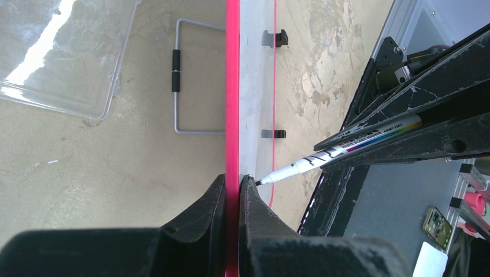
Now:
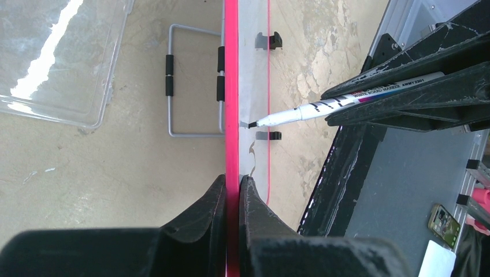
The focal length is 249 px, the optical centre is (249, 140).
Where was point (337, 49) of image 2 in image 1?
[341, 50]
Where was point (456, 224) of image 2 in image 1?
[449, 226]
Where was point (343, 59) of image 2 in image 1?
[347, 61]
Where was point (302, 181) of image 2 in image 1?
[304, 180]
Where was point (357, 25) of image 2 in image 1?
[362, 27]
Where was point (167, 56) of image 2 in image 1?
[174, 51]
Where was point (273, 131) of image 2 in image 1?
[278, 130]
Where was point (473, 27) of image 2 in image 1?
moved
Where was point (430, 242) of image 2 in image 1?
[424, 243]
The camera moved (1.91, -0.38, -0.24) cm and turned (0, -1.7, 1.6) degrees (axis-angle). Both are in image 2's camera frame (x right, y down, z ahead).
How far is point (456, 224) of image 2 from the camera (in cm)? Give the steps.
Same point in image 1: (449, 226)
Lens distortion: small
With the camera's turn undone = (449, 226) rotated by (0, 1.7, -1.6) degrees = (464, 222)
Shift in x = 464 - 456 = 8 px, too small to triangulate
Depth: about 69.1 cm
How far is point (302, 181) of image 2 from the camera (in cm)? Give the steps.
Same point in image 1: (304, 180)
Lens distortion: small
With the camera's turn undone = (304, 180) rotated by (0, 1.7, -1.6) degrees = (313, 179)
Shift in x = 313 - 302 = 11 px
Pixels from centre = 313 - 249 = 64 px
Depth = (focal length * move right - pixels from centre * move ahead) / shift = (249 * 1.91 - 64 * (-0.24)) / 11 = (475.59 - (-15.36)) / 11 = 490.95 / 11 = 44.6 cm
